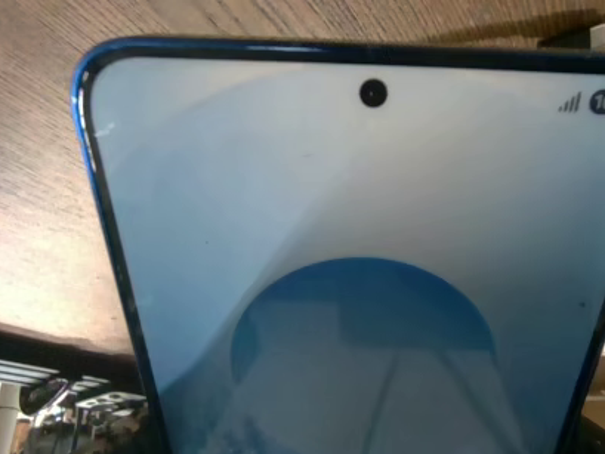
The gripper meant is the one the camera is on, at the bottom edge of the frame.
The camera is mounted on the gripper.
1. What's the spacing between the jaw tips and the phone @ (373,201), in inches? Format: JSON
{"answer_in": 2.1}
